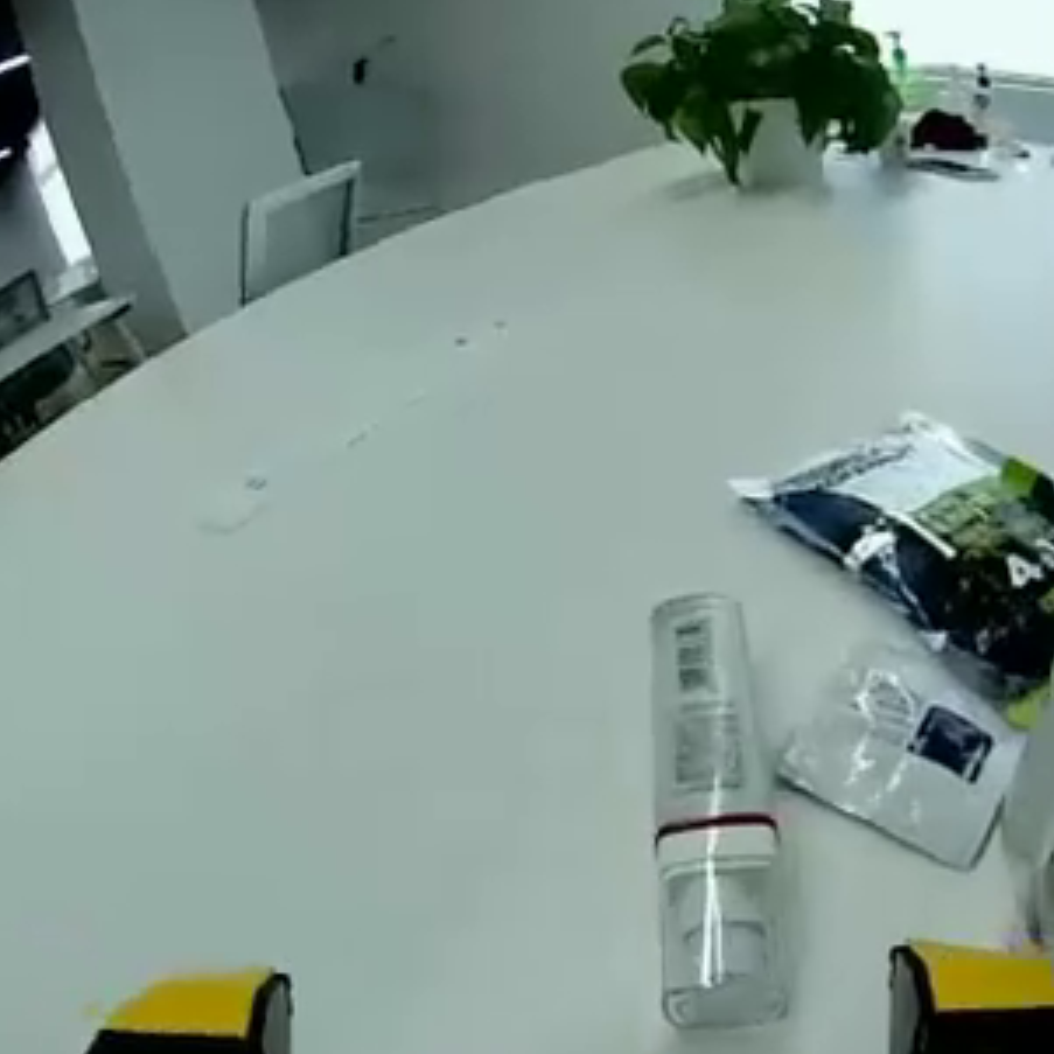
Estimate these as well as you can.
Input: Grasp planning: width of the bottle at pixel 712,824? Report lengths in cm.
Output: around 2.7 centimeters
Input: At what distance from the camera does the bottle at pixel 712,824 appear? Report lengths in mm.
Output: around 159 millimeters
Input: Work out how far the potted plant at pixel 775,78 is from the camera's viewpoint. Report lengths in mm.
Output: around 688 millimeters
